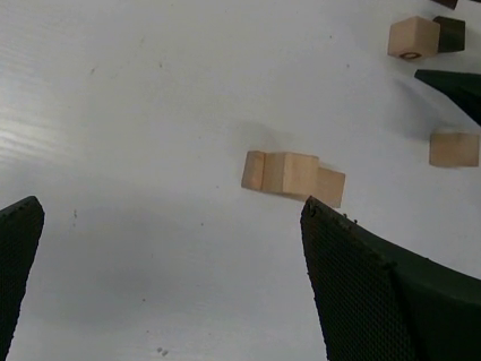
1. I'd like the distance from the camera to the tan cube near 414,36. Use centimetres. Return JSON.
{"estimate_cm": 39.1}
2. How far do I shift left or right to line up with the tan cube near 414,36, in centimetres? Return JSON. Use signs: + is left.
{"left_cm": -20.6}
